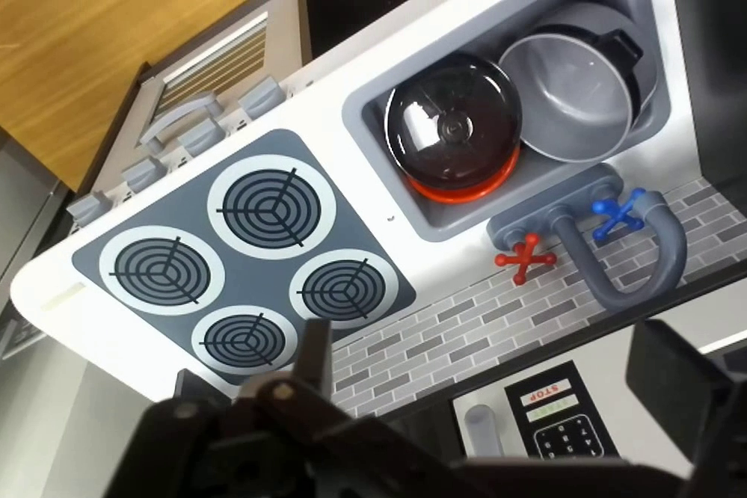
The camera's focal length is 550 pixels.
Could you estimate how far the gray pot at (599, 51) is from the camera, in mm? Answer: 420 millimeters.
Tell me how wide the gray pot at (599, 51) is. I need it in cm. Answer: 13.2 centimeters.
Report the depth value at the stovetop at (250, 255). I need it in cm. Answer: 54.5 centimeters.
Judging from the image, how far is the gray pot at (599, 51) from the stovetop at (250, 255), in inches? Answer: 14.0 inches.
